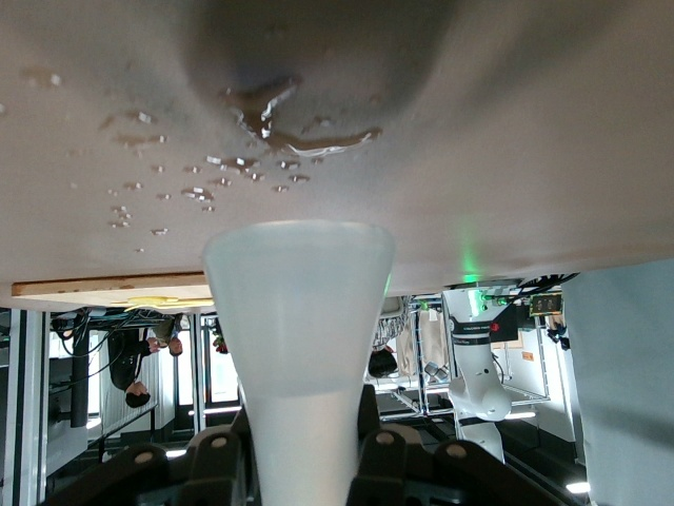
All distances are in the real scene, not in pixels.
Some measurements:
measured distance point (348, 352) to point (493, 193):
177 mm
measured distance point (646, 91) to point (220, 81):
144 mm
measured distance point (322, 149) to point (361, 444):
112 mm
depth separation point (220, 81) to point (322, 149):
53 mm
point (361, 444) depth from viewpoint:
124 mm
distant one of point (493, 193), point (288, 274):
point (493, 193)
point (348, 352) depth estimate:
128 mm
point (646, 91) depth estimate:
142 mm
